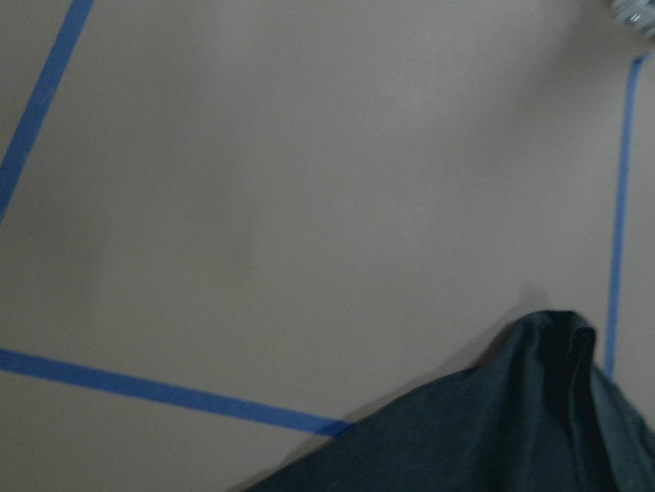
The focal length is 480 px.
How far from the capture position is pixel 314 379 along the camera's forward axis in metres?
0.273

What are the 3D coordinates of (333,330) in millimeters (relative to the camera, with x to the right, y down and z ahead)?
(3, 48, 281)

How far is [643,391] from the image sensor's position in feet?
1.146

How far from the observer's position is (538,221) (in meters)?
0.341

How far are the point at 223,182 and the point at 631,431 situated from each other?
12.99 inches

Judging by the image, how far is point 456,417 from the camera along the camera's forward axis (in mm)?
292

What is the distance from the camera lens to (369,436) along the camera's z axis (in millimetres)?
273

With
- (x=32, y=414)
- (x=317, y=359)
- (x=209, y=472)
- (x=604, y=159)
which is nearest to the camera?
(x=32, y=414)

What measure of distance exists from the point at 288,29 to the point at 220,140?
0.294 feet

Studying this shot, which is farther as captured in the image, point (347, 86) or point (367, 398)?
point (347, 86)

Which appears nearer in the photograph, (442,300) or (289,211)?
(289,211)

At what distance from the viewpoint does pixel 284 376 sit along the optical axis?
10.55 inches

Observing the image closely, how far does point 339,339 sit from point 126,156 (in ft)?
0.517

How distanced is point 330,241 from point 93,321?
136 mm

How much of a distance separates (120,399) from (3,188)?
121 mm

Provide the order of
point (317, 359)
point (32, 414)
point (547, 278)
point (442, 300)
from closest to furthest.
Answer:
point (32, 414)
point (317, 359)
point (442, 300)
point (547, 278)

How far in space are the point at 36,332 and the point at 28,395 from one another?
30 millimetres

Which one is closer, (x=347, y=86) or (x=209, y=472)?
(x=209, y=472)

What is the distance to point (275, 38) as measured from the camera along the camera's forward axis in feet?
0.984

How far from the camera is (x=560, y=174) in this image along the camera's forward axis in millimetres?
354

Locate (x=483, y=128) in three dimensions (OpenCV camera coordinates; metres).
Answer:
(0.111, -0.085, 0.339)

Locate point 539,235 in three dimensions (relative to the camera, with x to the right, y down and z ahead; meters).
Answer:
(0.151, -0.010, 0.339)

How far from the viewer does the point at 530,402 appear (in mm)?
307
